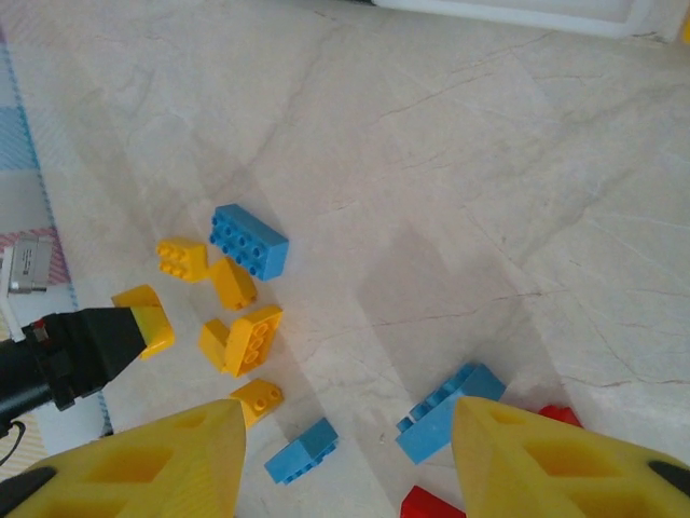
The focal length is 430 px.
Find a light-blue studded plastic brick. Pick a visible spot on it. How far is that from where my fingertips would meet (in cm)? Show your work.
Where the fingertips would meet: at (346, 420), depth ≈ 9.3 cm
Light-blue studded plastic brick: at (250, 242), depth ≈ 30.6 cm
Ahead = object depth − fingertip depth = 30.6 − 9.3 = 21.3 cm
Right of the fingertips ≈ -6.6 cm
Down from the fingertips ≈ -4.8 cm
Straight-line distance = √(ahead² + right² + down²) = √(21.3² + (-6.6)² + (-4.8)²) = 22.8 cm
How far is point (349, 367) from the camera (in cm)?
30.5
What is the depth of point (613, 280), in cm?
19.0
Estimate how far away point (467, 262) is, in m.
0.231
